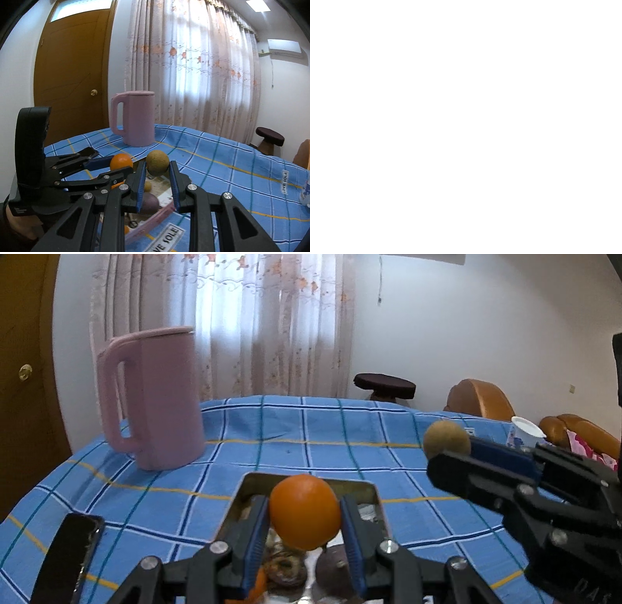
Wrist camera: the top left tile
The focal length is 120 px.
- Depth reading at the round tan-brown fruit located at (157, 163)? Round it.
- 4 inches.
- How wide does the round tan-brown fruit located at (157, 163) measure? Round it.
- 1 inch.
